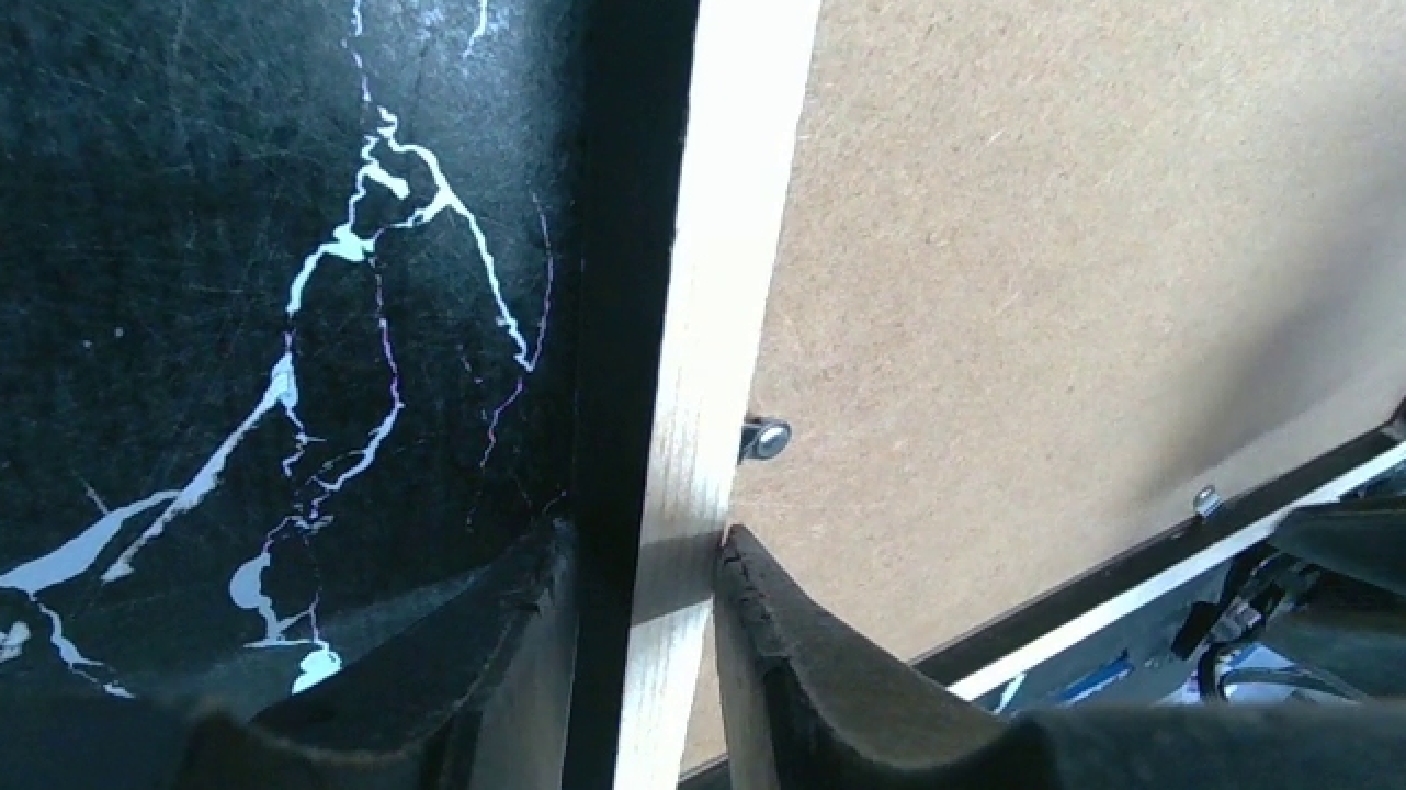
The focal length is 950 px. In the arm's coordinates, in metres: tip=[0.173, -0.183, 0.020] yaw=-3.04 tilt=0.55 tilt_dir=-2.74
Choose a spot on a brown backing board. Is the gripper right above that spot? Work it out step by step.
Brown backing board: pixel (1198, 121)
Spot straight below the gripper: (641, 534)
Error right in the picture ≈ 0.105 m
Error up in the picture ≈ 0.047 m
Picture right, in the arm's axes = (cos(yaw), sin(yaw)) = (cos(-3.04), sin(-3.04)) = (-0.995, -0.101)
Picture up, in the arm's axes = (-sin(yaw), cos(yaw)) = (0.101, -0.995)
Move = error right × picture right + error up × picture up = 0.105 × (-0.995, -0.101) + 0.047 × (0.101, -0.995) = (-0.100, -0.057) m
Goal = tip + move = (0.173, -0.183) + (-0.100, -0.057) = (0.073, -0.240) m
Length of the move = √((-0.100)² + (-0.057)²) = 0.115 m
Lined up (within 0.02 m)? 0.115 ≥ 0.02, so no
